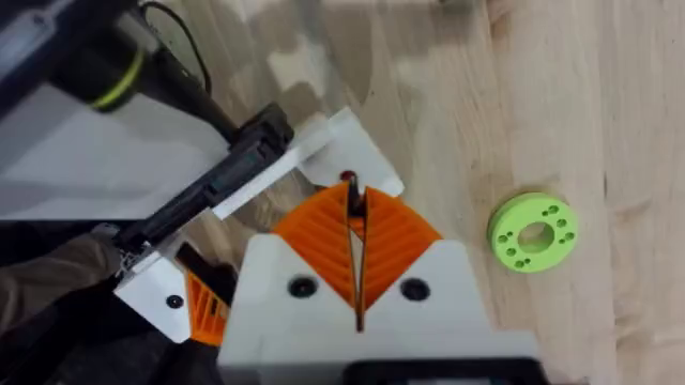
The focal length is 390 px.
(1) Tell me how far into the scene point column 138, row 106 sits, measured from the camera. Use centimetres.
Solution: roughly 13.1 cm
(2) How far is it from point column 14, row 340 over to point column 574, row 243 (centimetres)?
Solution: roughly 164.5 cm
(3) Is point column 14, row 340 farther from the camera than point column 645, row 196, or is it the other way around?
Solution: point column 14, row 340
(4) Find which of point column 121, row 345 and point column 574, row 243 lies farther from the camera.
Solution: point column 121, row 345
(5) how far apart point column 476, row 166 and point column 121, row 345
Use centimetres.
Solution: roughly 158.8 cm
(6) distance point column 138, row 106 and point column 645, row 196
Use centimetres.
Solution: roughly 47.7 cm
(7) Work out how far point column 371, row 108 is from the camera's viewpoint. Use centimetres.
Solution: roughly 37.2 cm
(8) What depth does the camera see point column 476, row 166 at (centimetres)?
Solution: roughly 39.6 cm
